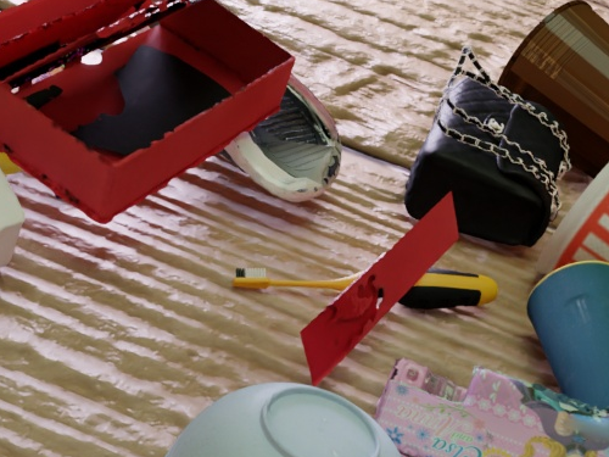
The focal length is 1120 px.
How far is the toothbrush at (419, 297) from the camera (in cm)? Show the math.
Opposite edges: (233, 287), (498, 287)
Physical size across the line of sight ≈ 19.1 cm
Size in pixels = 498 − 233 = 265 px
Depth = focal length × physical size ÷ size in pixels = 1120 × 19.1 ÷ 265 = 80.7 cm
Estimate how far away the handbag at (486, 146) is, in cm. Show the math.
Opposite edges: (474, 55), (408, 214)
Physical size across the line of sight ≈ 14.3 cm
Size in pixels = √((474 − 408)² + (214 − 55)²) = 172 px
Depth = focal length × physical size ÷ size in pixels = 1120 × 14.3 ÷ 172 = 93.1 cm
